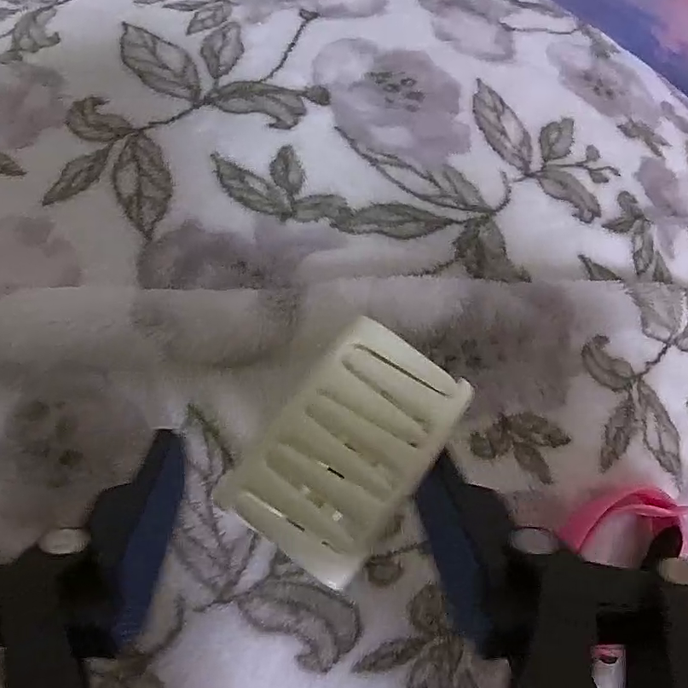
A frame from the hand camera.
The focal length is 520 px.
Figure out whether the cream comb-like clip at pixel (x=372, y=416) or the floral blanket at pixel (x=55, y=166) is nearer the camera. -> The cream comb-like clip
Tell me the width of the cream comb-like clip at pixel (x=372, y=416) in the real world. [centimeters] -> 3.1 cm
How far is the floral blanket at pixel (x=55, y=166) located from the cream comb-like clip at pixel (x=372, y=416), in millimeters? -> 137 mm
